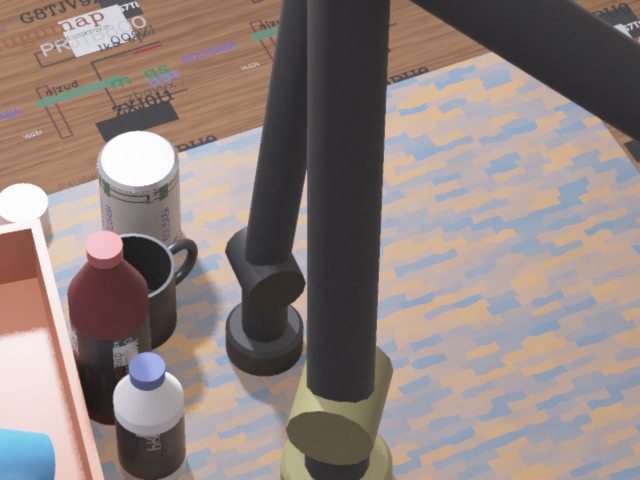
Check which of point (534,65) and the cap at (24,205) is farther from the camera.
The cap at (24,205)

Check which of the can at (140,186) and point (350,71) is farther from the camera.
The can at (140,186)

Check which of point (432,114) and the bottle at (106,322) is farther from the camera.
Point (432,114)

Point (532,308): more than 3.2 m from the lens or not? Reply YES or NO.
NO

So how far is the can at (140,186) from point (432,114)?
0.36 m

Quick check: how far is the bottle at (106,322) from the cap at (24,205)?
0.28 m

